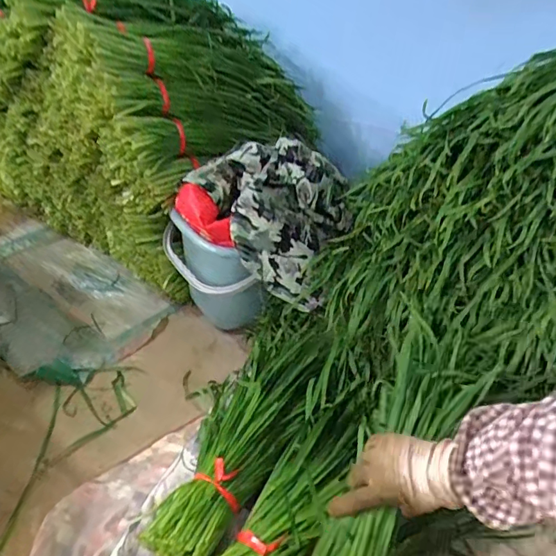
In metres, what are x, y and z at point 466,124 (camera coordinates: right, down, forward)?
(0.303, -0.247, 0.760)

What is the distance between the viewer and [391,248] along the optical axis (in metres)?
0.814

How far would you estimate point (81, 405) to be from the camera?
2.926 ft

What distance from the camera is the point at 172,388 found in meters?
0.940

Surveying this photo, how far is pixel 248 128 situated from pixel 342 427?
0.681 metres

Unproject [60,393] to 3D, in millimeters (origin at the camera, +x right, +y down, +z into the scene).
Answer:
(-418, 221, 906)

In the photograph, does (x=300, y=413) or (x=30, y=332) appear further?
(x=30, y=332)

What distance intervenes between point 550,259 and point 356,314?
12.12 inches

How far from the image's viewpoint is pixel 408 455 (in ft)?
1.897

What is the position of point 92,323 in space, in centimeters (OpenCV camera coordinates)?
(-42.8, 10.6, 109.4)

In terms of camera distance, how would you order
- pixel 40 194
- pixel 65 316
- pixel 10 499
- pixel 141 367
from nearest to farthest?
pixel 10 499
pixel 141 367
pixel 65 316
pixel 40 194

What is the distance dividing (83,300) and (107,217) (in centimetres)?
21.3

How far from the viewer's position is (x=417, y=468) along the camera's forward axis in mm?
564

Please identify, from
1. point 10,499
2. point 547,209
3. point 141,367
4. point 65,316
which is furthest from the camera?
point 65,316

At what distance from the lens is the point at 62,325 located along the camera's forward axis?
108.7cm

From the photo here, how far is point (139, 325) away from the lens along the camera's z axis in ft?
3.522

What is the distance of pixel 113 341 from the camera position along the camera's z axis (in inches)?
41.10

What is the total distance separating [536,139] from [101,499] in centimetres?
81.7

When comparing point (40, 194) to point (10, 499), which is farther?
point (40, 194)

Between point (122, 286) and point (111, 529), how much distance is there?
630 mm

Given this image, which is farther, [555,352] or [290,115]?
[290,115]

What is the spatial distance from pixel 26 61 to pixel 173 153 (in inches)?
15.14

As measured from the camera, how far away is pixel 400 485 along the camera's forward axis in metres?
0.557
